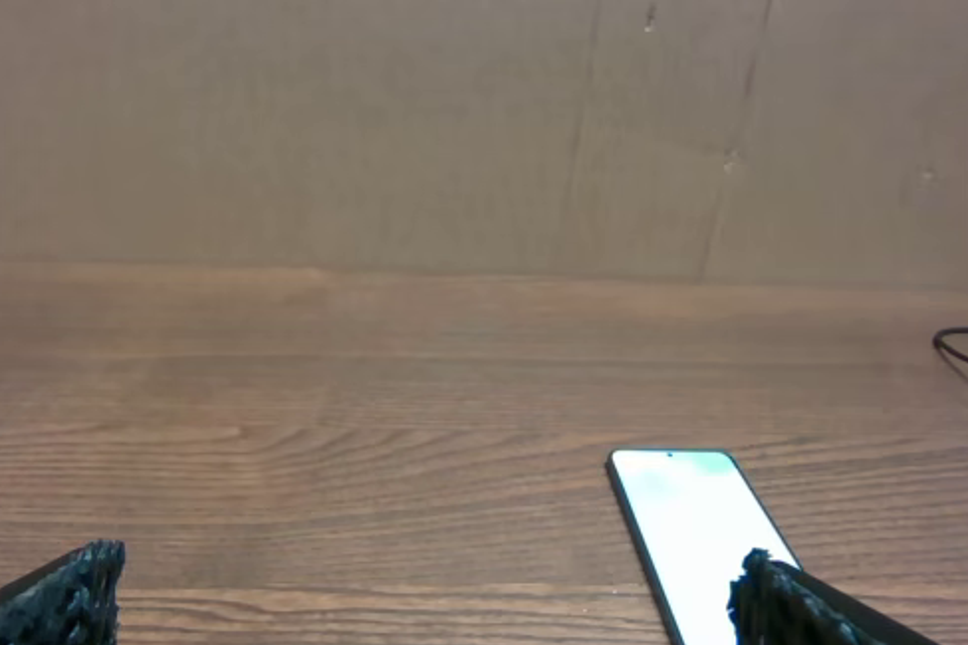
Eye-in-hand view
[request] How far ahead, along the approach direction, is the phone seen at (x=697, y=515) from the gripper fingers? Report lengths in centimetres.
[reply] Roughly 19.7 cm.
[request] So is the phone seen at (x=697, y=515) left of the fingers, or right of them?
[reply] Right.
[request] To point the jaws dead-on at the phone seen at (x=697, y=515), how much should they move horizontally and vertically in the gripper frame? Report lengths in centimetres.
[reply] 13.6 cm right, then 15.0 cm down.
